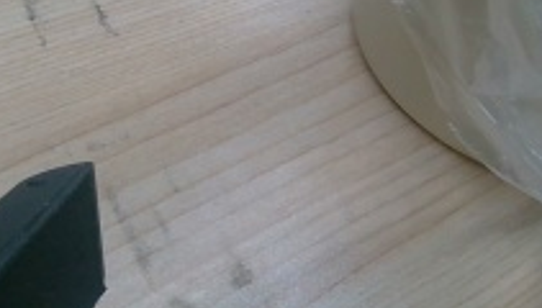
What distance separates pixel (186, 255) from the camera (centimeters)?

14.9 centimeters.

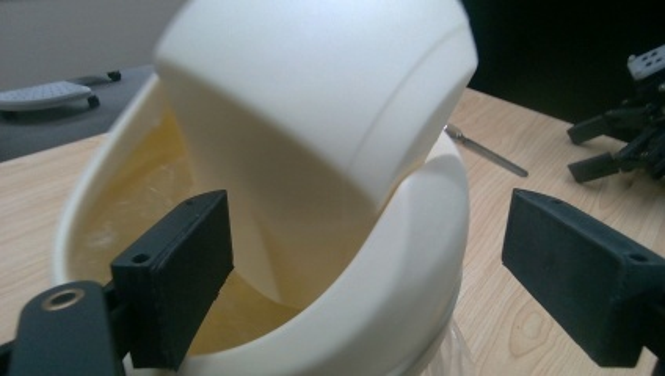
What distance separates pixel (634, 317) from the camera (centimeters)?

6.4 centimeters.

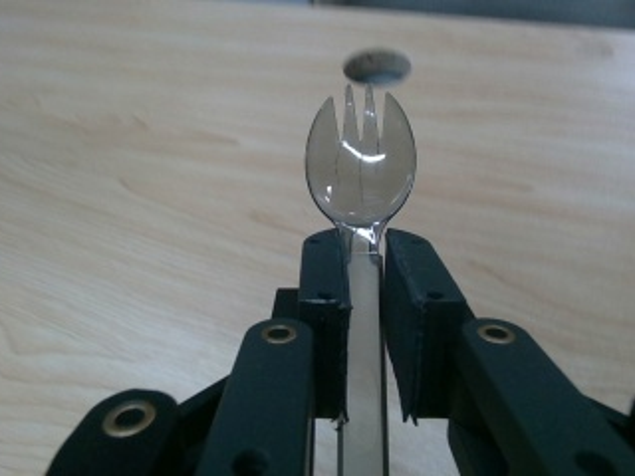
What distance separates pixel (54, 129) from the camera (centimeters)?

30.8 centimeters.

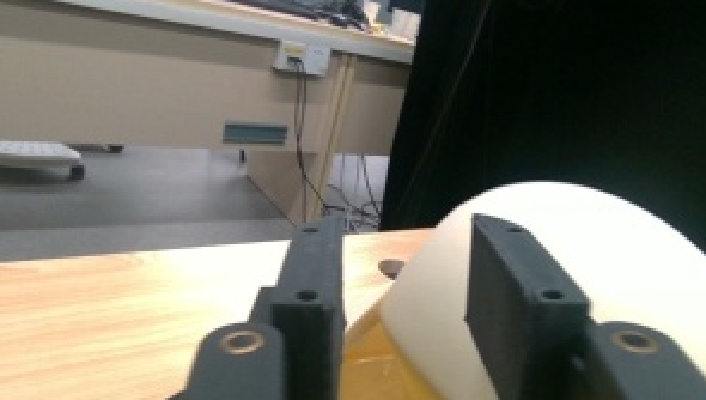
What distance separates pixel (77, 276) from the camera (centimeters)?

42.2 centimeters.

